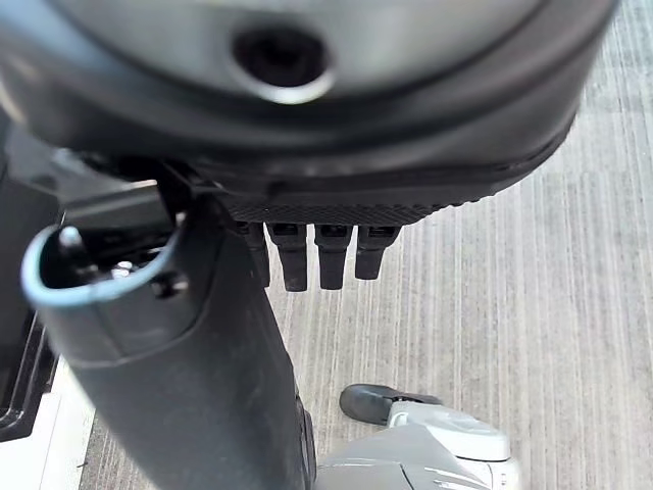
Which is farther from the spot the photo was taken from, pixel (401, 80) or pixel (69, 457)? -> pixel (69, 457)
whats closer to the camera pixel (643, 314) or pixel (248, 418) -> pixel (248, 418)
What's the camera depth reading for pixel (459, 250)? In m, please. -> 0.631
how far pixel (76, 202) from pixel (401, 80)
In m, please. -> 0.054
